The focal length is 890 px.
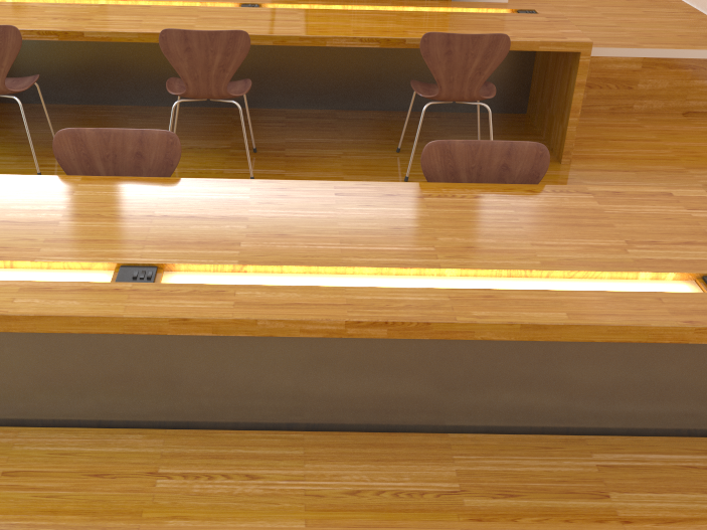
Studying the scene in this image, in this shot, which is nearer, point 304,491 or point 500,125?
point 304,491

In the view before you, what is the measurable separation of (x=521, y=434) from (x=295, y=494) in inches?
22.7

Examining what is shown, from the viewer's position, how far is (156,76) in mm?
4821

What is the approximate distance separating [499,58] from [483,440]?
2.24m

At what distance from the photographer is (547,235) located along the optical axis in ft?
7.82

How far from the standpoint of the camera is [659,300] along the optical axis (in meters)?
2.12

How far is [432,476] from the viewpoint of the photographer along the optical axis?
200 cm

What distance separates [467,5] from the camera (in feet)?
15.4

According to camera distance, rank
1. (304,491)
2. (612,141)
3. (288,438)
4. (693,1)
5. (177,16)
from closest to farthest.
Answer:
(304,491) < (288,438) < (177,16) < (612,141) < (693,1)

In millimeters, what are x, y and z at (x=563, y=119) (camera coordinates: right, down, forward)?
(1019, -709, 4407)

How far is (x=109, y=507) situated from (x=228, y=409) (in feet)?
1.19

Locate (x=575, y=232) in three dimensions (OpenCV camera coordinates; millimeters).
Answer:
(587, -86, 2408)

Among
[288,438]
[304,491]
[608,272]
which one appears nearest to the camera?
[304,491]

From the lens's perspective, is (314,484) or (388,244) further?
(388,244)

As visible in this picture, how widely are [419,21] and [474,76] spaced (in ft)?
1.88

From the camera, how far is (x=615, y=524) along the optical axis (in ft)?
6.28

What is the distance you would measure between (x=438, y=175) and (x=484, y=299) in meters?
0.75

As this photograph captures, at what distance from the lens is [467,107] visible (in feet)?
16.5

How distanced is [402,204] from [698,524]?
1088mm

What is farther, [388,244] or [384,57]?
[384,57]

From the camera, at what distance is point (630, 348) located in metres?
2.07

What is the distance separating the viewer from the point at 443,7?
4635mm

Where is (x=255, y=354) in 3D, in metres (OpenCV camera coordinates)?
(-0.22, 0.20, 2.01)
